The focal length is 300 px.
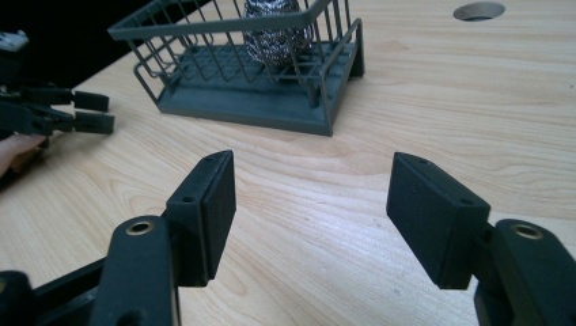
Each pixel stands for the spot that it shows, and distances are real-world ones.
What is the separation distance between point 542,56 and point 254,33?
0.245 m

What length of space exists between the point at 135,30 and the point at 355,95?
21.6cm

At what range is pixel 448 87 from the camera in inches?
10.05

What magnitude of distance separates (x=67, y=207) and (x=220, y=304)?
20.9cm

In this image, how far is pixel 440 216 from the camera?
7.4 centimetres

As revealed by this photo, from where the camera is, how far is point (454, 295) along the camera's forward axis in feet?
0.487

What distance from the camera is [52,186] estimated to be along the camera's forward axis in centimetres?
31.7

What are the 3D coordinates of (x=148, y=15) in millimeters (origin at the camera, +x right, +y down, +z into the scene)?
(-155, -164, 327)

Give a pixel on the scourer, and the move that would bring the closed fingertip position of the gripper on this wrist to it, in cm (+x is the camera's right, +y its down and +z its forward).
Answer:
[272, 46], offset (-2.1, -10.2, 13.1)

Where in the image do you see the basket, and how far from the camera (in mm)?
(252, 102), 289 mm

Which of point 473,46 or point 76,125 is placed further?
point 76,125

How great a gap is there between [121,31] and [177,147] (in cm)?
12.2

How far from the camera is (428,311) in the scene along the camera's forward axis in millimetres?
146

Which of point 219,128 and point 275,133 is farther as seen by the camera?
point 219,128

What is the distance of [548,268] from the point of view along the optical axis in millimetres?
54

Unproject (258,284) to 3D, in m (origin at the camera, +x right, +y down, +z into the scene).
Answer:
(-0.017, 0.074, 0.180)

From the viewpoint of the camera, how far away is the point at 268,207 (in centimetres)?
21.9

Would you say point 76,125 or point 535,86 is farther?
point 76,125

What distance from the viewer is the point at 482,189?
18.3cm
